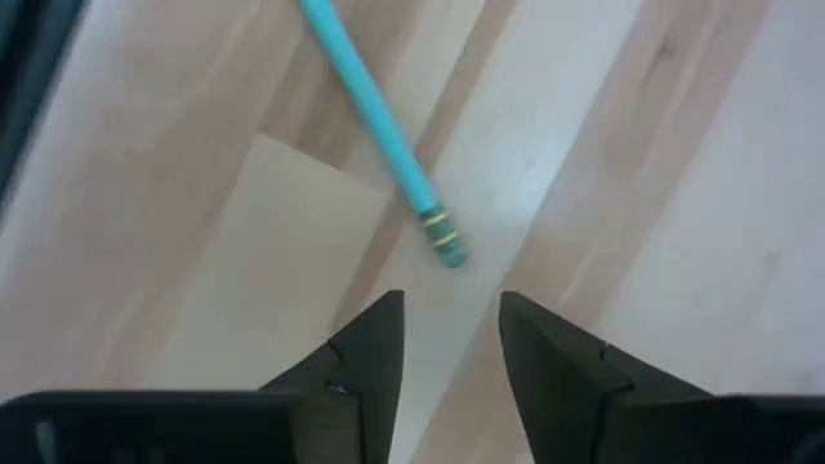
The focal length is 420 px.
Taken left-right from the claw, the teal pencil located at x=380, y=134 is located 0.8 inches left.
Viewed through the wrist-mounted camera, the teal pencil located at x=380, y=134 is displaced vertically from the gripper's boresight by 1.6 inches up.
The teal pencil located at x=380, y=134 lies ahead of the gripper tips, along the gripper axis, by 1.2 inches.
